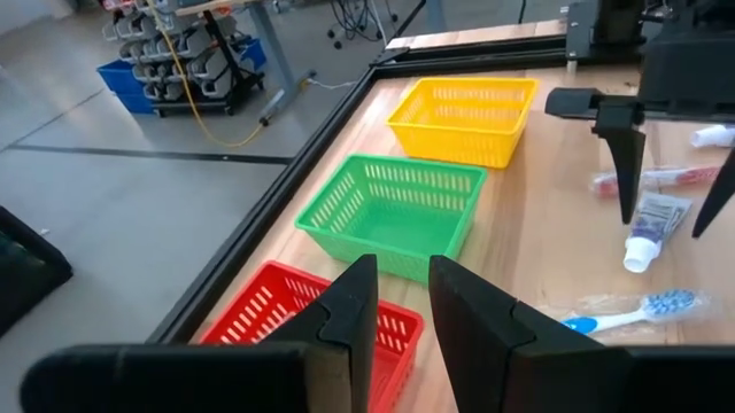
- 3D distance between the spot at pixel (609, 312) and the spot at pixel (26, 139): 16.7 ft
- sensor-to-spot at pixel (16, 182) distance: 9.8 ft
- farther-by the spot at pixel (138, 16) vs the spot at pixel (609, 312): 7.9 ft
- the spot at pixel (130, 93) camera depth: 11.0 ft
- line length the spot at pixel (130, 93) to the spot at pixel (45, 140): 3.5 ft
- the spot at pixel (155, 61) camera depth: 9.5 ft
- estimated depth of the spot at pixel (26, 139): 12.2 ft
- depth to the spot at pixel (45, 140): 11.8 ft
